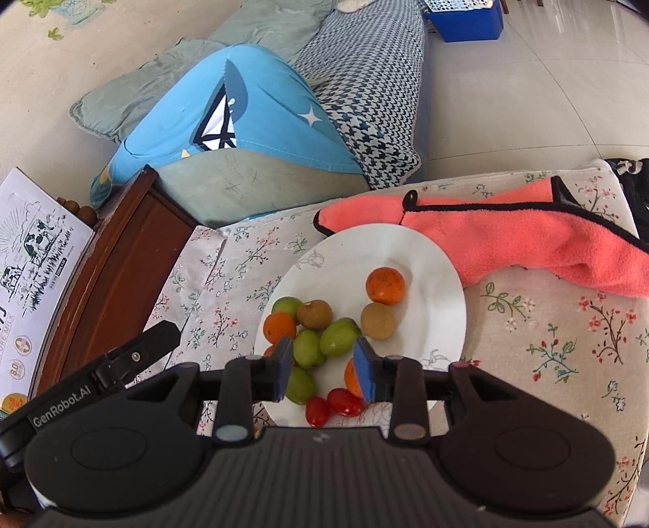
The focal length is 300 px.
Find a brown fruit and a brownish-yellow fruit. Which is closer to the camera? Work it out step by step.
Brown fruit: pixel (314, 314), depth ≈ 25.8 cm
Brownish-yellow fruit: pixel (377, 318), depth ≈ 22.1 cm
Comparison: 22.1 < 25.8
Closer: brownish-yellow fruit
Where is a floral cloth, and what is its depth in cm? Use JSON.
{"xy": [573, 345], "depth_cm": 15.2}
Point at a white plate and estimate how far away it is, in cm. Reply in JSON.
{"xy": [332, 272], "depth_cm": 29.7}
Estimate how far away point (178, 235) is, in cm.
49.4
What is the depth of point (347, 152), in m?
0.354
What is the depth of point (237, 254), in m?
0.443
